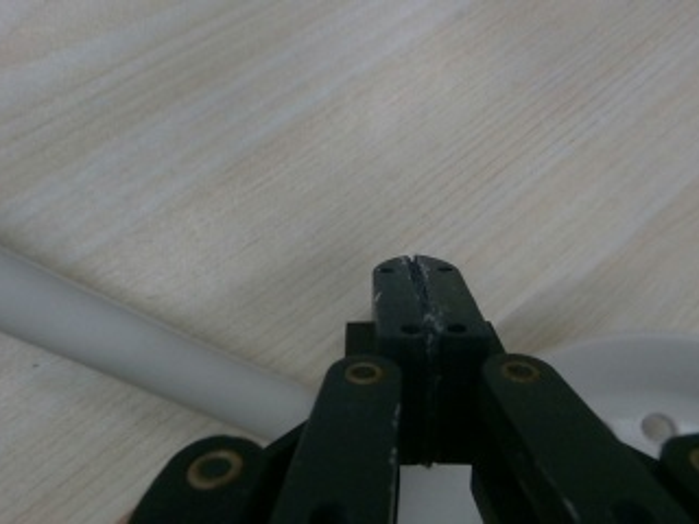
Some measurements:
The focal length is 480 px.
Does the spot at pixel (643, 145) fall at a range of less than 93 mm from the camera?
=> nope
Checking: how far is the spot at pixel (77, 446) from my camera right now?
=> approx. 124 mm
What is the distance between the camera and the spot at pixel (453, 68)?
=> approx. 140 mm
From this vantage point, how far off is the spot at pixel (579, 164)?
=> approx. 141 mm
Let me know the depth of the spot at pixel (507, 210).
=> approx. 137 mm
